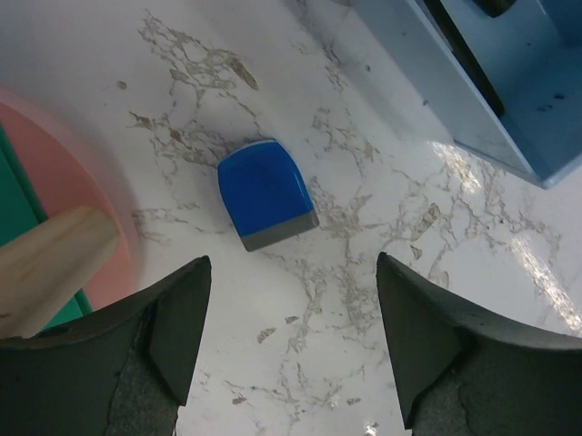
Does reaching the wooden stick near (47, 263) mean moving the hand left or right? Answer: Pretty sure it's left.
